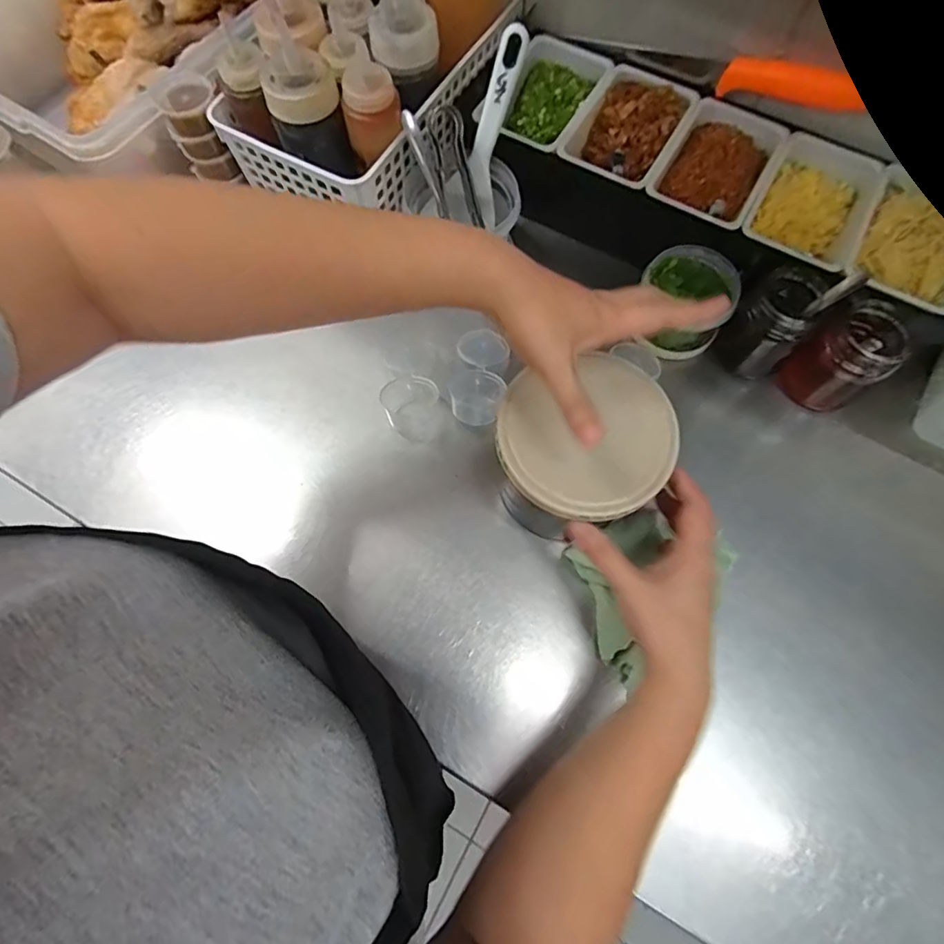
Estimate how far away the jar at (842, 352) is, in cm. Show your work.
Edges: (784, 395), (900, 321)
Real span ≈ 12.0 cm
Span in the image = sqrt((900 - 784)^2 + (395 - 321)^2) = 138 px
Focal length ≈ 520 px
Distance from the camera = focal length * real span / span in the image = 520 * 12.0 / 138 = 45.2 cm
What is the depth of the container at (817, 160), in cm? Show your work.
Edges: (837, 145), (791, 255)
Real span ≈ 11.2 cm
Span in the image = sqrt((837 - 791)^2 + (255 - 145)^2) = 119 px
Distance from the camera = focal length * real span / span in the image = 520 * 11.2 / 119 = 48.9 cm
